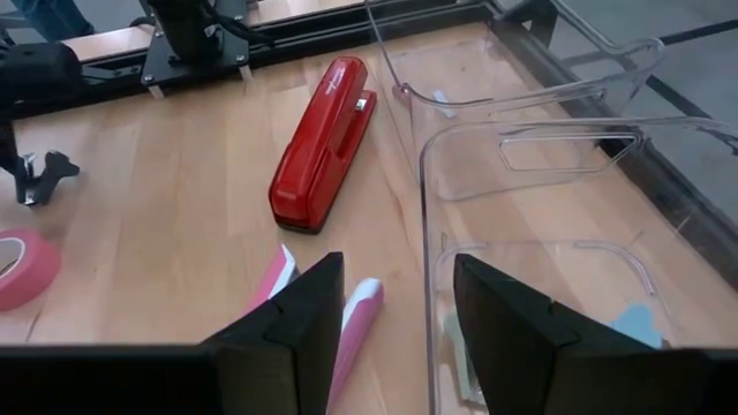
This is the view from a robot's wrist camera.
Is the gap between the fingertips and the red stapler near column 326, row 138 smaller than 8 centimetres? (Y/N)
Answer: N
